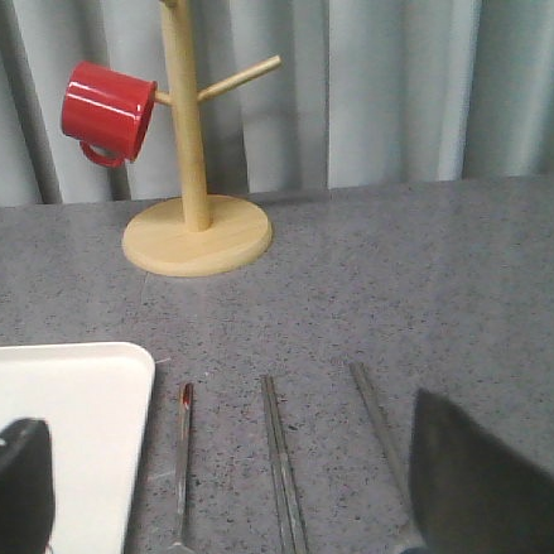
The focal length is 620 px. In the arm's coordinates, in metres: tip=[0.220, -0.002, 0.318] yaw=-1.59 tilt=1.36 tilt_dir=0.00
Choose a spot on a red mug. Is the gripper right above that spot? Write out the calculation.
Red mug: at (107, 106)
Going straight down, the gripper lands: below the picture
Gap right in the picture ≈ -0.104 m
Gap up in the picture ≈ 0.433 m
Picture right, in the arm's axes = (cos(yaw), sin(yaw)) = (cos(-1.59), sin(-1.59)) = (-0.019, -1.000)
Picture up, in the arm's axes = (-sin(yaw), cos(yaw)) = (1.000, -0.019)
Move = gap right * picture right + gap up * picture up = -0.104 * (-0.019, -1.000) + 0.433 * (1.000, -0.019) = (0.435, 0.096) m
Target = tip + move = (0.220, -0.002) + (0.435, 0.096) = (0.655, 0.094) m
Distance to move = sqrt(0.435^2 + 0.096^2) = 0.445 m
Lined up (within 0.02 m)? 0.445 >= 0.02, so no
